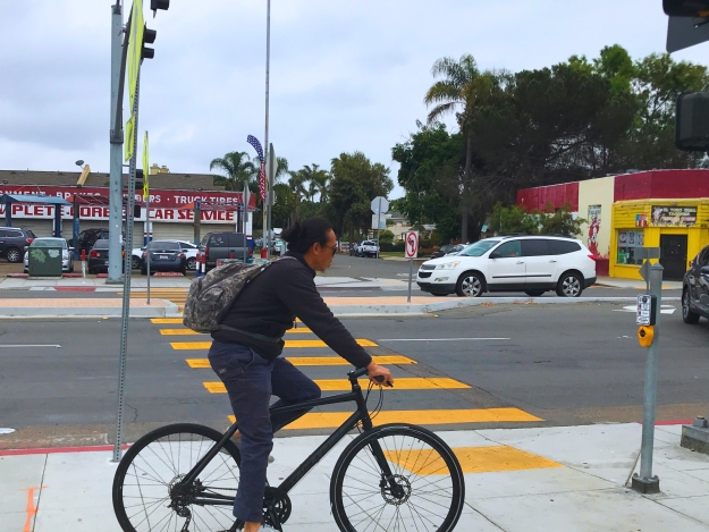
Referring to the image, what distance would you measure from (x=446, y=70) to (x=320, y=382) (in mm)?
47103

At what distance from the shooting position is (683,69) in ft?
218

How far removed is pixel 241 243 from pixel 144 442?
2828cm

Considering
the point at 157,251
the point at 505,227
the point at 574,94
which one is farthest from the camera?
the point at 574,94

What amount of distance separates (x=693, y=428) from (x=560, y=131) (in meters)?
47.1

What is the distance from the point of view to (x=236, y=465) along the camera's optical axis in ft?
15.3

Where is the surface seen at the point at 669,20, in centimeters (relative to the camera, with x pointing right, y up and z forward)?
(250, 194, 663)

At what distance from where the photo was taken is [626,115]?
51399mm

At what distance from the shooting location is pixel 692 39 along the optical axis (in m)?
6.41

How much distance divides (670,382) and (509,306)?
8.72 meters

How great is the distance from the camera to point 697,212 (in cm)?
3388

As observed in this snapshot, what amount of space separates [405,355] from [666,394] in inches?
150

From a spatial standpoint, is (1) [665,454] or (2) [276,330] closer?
(2) [276,330]

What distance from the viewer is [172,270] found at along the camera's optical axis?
31.2m

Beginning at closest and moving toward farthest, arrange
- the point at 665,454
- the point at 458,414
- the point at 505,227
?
1. the point at 665,454
2. the point at 458,414
3. the point at 505,227

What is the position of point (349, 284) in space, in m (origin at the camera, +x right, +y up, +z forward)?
(-0.16, -0.63, 29.02)

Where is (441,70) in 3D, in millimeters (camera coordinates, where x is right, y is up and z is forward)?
(5704, 12736, 54748)

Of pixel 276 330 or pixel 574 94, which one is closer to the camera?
pixel 276 330

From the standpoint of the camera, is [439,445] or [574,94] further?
[574,94]

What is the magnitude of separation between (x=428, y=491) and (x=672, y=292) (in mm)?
24809

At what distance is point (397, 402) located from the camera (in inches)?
368

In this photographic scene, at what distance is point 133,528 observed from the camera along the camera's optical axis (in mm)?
4699

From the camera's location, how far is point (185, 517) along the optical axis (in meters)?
4.69
